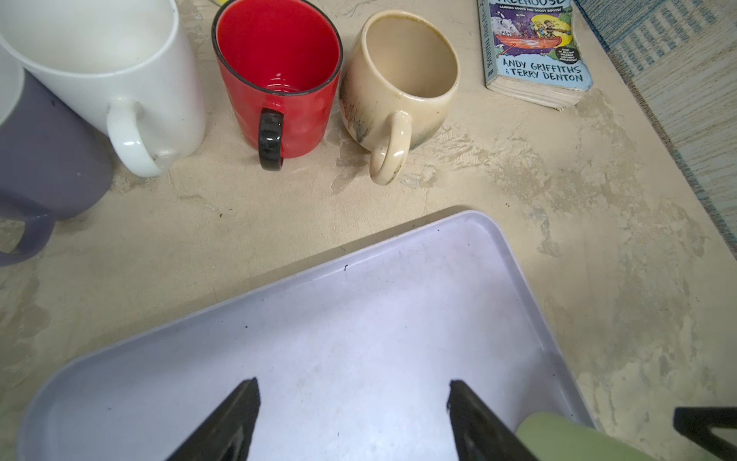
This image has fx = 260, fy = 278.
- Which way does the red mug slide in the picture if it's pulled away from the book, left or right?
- left
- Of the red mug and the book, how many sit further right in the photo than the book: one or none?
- none
